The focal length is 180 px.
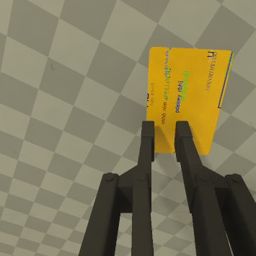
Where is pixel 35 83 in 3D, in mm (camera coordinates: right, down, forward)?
(-64, -33, 137)

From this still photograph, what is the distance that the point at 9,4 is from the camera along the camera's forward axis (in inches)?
4.35

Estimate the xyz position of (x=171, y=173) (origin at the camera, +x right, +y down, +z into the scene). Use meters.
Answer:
(0.041, 0.041, 0.171)

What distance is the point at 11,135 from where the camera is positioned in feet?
0.551

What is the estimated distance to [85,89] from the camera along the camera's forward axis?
0.135 meters

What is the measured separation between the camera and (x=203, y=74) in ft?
0.379

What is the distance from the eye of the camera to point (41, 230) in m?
0.248

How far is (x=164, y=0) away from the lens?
9.7 centimetres

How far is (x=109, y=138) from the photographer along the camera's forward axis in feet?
0.514

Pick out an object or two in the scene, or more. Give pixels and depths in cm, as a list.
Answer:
- card [186, 93]: 12.5 cm

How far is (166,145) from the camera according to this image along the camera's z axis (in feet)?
0.500
